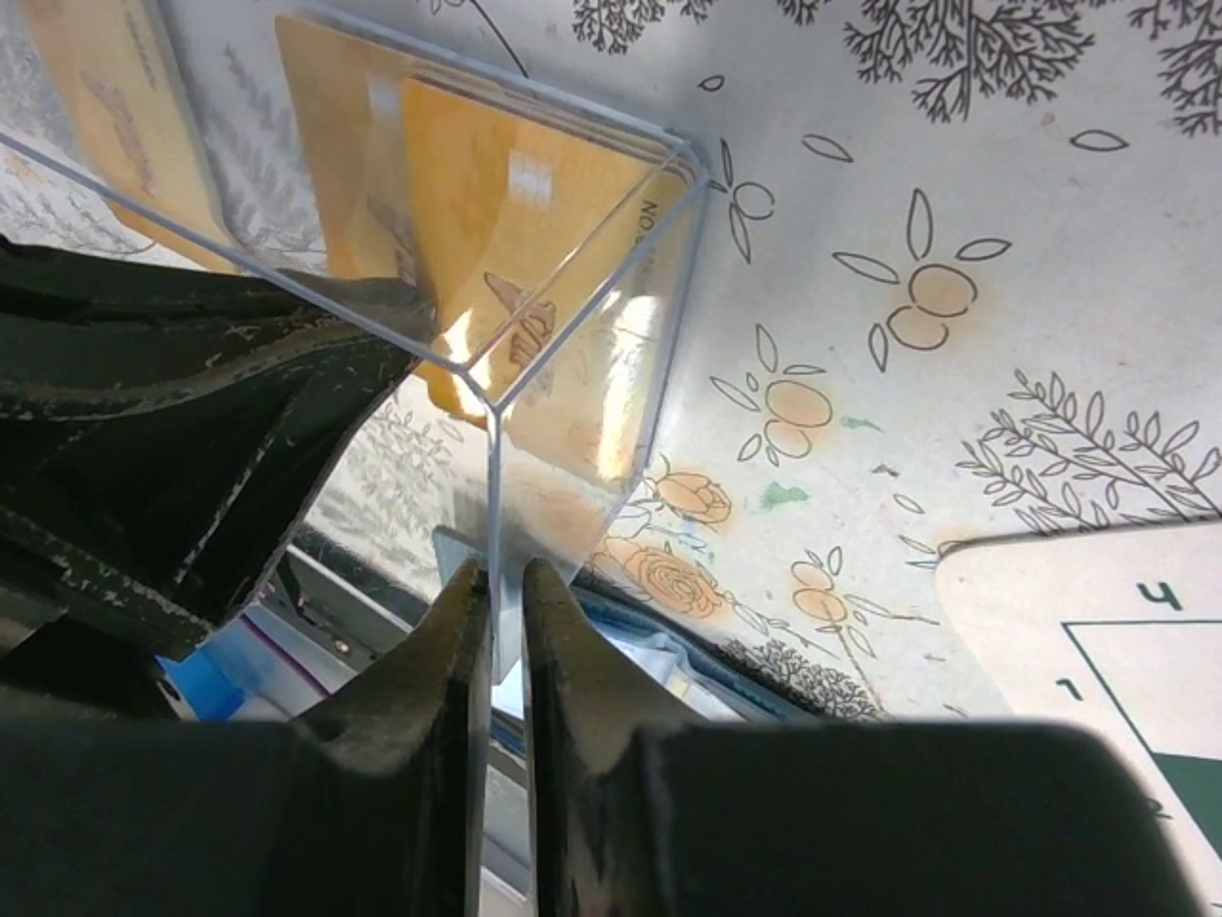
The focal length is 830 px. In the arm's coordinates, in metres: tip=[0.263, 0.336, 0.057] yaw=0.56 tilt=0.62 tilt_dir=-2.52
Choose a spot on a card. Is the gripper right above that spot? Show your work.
Card: at (1137, 629)
Where the gripper would land: (648, 396)
Gap right in the picture ≈ 0.097 m
Gap up in the picture ≈ -0.002 m
Picture right, in the arm's axes = (cos(yaw), sin(yaw)) = (cos(0.56), sin(0.56)) = (0.847, 0.531)
Picture up, in the arm's axes = (-sin(yaw), cos(yaw)) = (-0.531, 0.847)
Move = gap right × picture right + gap up × picture up = 0.097 × (0.847, 0.531) + (-0.002) × (-0.531, 0.847) = (0.083, 0.050) m
Target = tip + move = (0.263, 0.336) + (0.083, 0.050) = (0.346, 0.386) m
Distance to move = √(0.083² + 0.050²) = 0.097 m
Lined up (within 0.02 m)? 0.097 ≥ 0.02, so no
